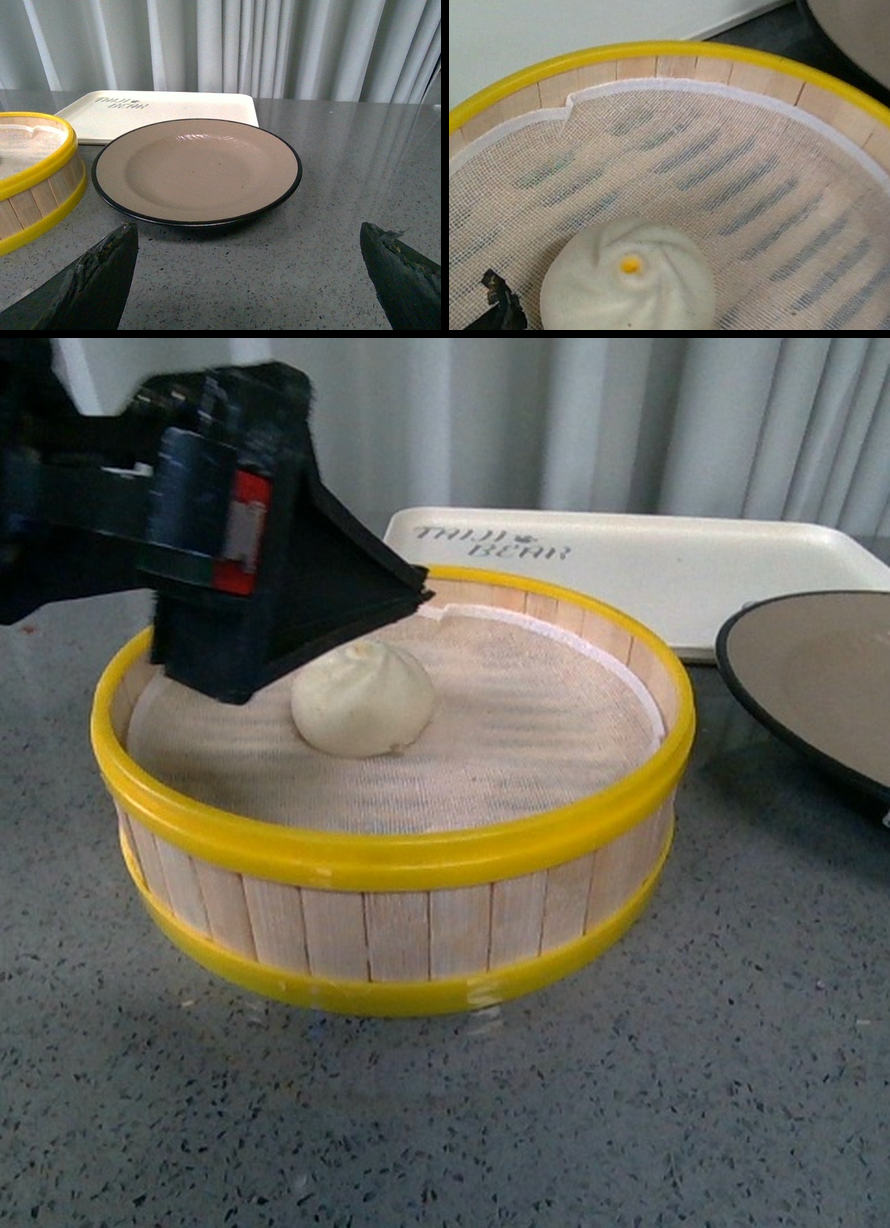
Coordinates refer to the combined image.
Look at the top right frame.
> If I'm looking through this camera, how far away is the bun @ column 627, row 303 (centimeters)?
15 centimeters
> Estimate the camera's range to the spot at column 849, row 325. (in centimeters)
18 centimeters
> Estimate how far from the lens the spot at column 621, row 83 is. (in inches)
9 inches
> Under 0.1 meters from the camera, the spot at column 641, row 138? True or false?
false
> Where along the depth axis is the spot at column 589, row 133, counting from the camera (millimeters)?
224 millimeters
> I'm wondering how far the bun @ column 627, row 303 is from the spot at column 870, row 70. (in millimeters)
174 millimeters
